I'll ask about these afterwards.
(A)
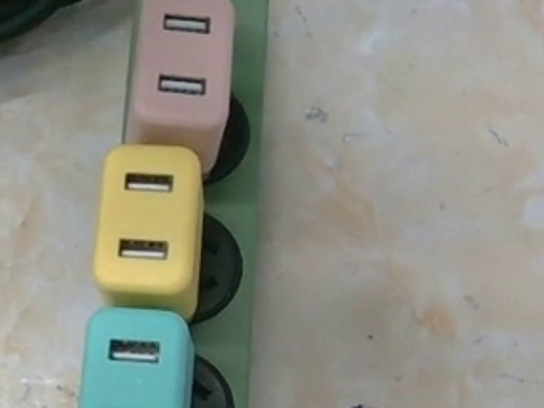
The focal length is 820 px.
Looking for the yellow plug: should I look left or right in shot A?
left
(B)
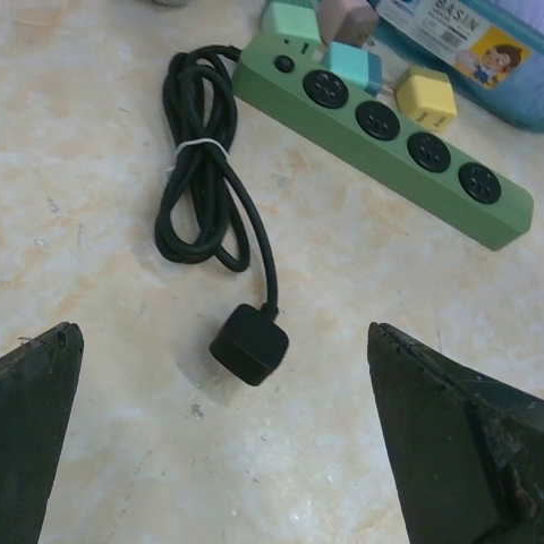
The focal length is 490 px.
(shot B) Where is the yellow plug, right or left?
right
